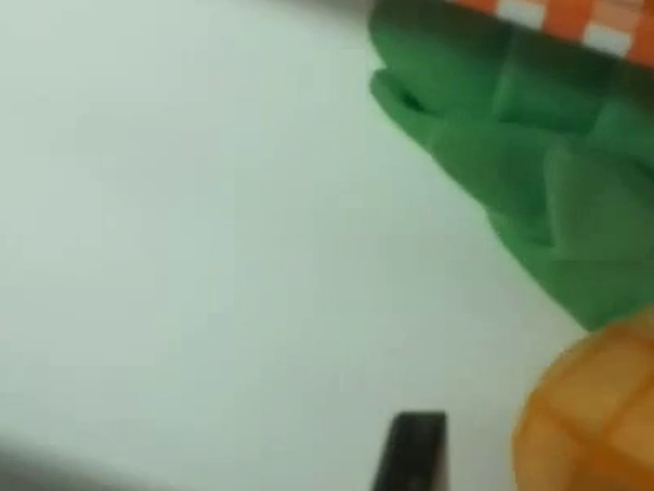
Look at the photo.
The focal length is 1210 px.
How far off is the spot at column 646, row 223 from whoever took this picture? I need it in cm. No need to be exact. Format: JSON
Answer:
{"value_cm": 21}
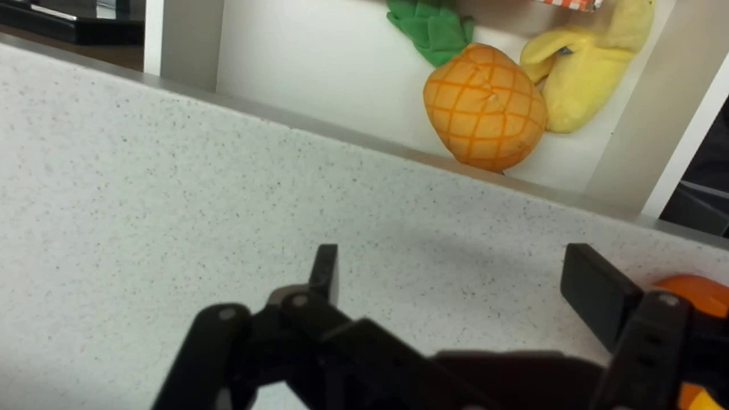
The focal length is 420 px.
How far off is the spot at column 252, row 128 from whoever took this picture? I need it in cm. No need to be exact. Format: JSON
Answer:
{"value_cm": 25}
